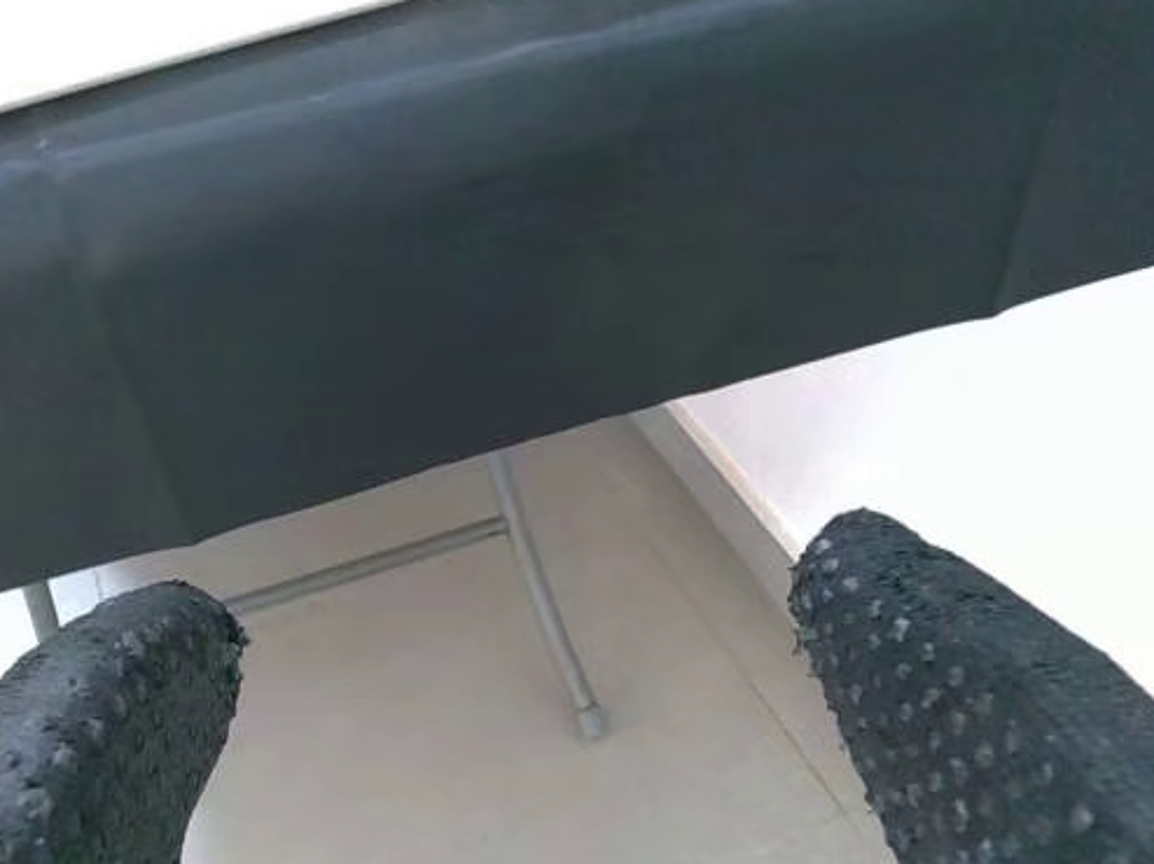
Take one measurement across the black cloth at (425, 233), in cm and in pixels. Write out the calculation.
Physical span ≈ 15.8 cm
Edge pixels: (365, 16), (485, 448)
Apparent span = √((485 - 365)² + (448 - 16)²) = 448 px
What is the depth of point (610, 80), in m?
0.270
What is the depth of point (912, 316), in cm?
36.9
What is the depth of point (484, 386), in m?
0.342
